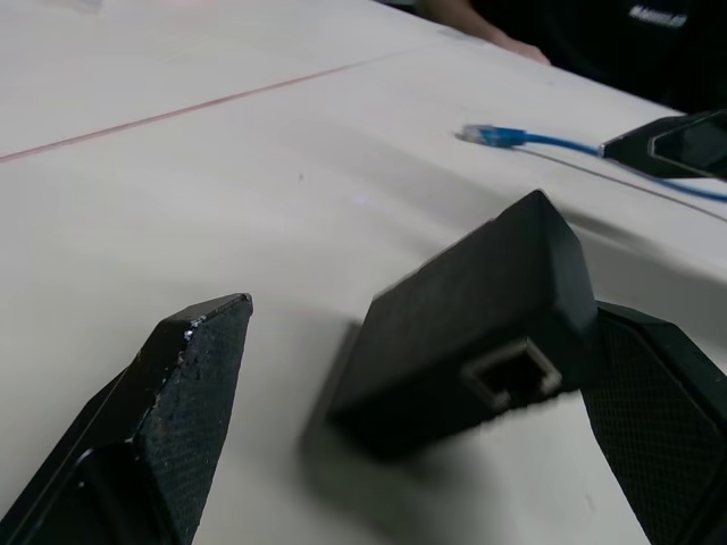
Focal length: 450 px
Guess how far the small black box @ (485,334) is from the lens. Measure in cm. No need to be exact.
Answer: It's about 8 cm away.
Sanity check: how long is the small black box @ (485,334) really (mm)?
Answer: It's about 61 mm long.
